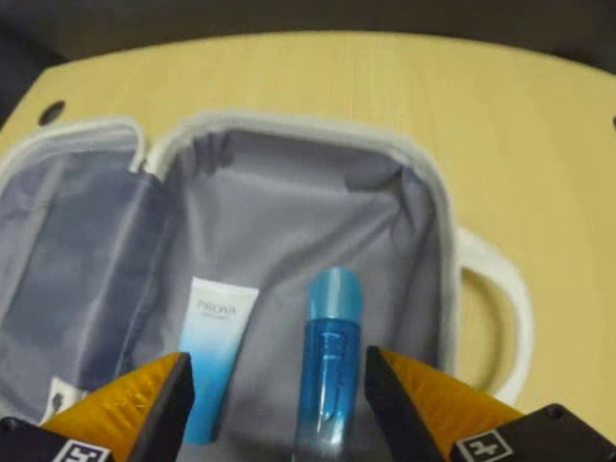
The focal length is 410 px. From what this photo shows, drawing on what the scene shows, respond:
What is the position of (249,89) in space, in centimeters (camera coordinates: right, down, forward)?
(-6.3, -18.3, 43.5)

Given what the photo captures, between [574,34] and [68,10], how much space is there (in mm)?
730

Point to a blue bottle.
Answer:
(331, 369)

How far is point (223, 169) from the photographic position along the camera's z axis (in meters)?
0.326

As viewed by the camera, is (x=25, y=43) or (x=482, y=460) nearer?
(x=482, y=460)

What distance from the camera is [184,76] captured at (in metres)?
0.459

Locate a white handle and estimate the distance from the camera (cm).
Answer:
(503, 296), 30.4 cm

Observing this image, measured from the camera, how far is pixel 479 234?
331mm

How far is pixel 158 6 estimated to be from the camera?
1.448 ft

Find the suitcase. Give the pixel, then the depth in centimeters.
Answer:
(286, 208), 31.1 centimeters

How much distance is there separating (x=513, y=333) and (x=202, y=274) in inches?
9.79

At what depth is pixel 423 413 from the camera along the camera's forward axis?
10.5 cm

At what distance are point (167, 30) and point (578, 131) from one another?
54.7 cm

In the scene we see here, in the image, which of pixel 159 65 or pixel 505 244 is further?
pixel 159 65

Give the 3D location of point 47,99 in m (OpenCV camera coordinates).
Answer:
(-0.373, -0.218, 0.476)

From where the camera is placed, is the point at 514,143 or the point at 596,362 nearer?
the point at 596,362

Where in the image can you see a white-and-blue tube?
(216, 349)

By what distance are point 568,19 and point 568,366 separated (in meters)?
0.540

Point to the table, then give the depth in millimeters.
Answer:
(572, 257), 315 millimeters

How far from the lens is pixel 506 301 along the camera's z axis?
11.90 inches

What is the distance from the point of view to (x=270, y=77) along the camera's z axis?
0.444 m

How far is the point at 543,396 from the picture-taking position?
0.258 meters
